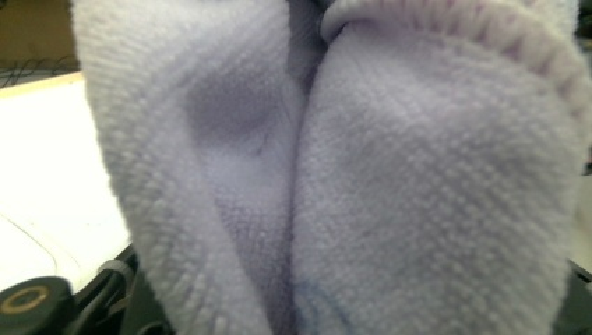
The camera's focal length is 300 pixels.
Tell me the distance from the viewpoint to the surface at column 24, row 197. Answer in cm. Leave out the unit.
19.0
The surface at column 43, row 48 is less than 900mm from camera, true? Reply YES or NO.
NO
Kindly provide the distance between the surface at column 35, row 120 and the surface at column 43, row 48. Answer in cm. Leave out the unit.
199.4
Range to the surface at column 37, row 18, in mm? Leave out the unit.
1616
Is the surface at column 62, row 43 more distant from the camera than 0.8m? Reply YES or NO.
YES
